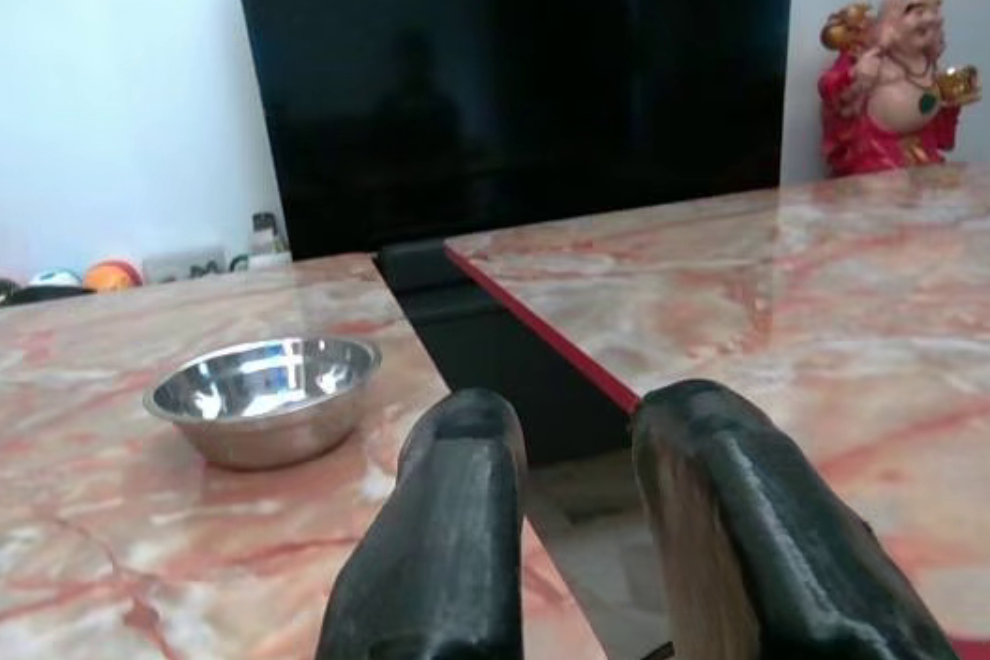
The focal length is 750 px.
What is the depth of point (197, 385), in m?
0.463
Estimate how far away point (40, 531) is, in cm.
37.6
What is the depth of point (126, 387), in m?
0.575
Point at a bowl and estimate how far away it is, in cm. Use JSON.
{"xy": [265, 394], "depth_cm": 47.8}
